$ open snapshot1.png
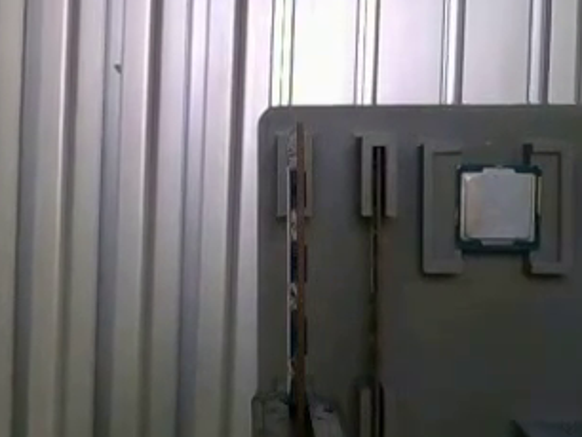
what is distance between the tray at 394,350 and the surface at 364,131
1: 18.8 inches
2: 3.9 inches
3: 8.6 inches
2: 3.9 inches
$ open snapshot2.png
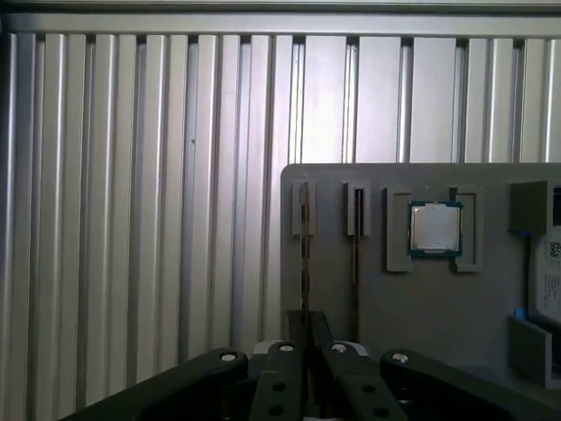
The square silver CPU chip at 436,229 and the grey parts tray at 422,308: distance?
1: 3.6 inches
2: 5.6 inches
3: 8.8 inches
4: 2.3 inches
4: 2.3 inches
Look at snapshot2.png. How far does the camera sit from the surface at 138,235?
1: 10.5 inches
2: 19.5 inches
1: 10.5 inches
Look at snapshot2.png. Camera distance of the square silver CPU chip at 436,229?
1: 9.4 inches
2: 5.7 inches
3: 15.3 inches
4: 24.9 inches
1: 9.4 inches
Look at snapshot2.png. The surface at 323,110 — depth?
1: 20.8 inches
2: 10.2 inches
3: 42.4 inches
2: 10.2 inches
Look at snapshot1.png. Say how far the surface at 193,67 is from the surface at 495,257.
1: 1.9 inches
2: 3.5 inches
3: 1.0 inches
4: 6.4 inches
4: 6.4 inches
